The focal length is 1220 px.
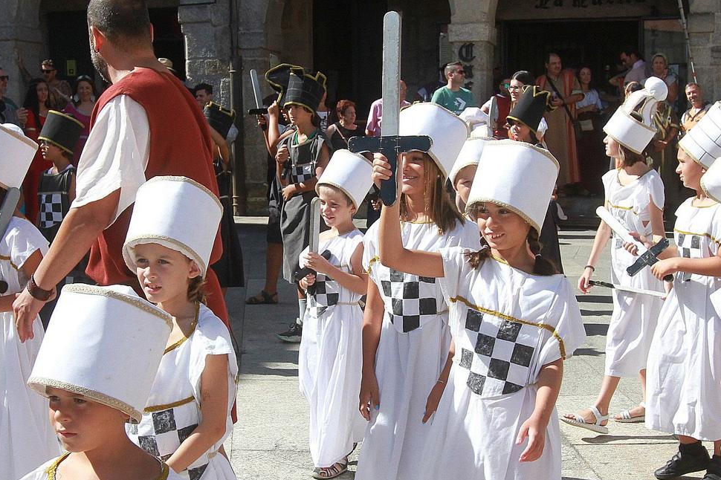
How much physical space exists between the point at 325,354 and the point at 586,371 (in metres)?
3.00

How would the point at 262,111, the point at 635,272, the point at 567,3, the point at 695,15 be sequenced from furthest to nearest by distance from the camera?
the point at 567,3 > the point at 695,15 > the point at 262,111 > the point at 635,272

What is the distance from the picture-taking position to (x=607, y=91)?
1866 cm

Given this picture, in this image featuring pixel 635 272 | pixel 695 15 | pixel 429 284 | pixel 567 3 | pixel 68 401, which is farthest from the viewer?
pixel 567 3

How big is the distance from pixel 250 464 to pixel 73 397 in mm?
3671

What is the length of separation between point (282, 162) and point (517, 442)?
257 inches

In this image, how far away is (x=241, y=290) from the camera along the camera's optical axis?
1146cm

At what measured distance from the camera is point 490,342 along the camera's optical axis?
3.94 m

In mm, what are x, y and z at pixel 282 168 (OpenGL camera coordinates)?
(-645, 593, -10151)

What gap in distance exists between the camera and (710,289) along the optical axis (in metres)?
6.06

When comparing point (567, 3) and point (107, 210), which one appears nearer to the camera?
point (107, 210)

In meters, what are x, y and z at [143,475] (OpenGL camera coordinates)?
(-0.48, -0.53, -2.69)

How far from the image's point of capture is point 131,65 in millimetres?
4179

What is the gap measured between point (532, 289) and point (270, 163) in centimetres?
899

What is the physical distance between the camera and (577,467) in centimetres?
624

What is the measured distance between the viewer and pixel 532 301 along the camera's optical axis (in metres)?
3.88

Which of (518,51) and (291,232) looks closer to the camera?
(291,232)

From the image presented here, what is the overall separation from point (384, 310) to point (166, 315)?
241 cm

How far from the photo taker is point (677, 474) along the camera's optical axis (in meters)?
6.02

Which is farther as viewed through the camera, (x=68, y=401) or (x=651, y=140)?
(x=651, y=140)

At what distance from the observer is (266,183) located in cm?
1820

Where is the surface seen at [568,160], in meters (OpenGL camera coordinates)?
(2.91, 1.10, -17.03)

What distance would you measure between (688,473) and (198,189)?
3637 mm
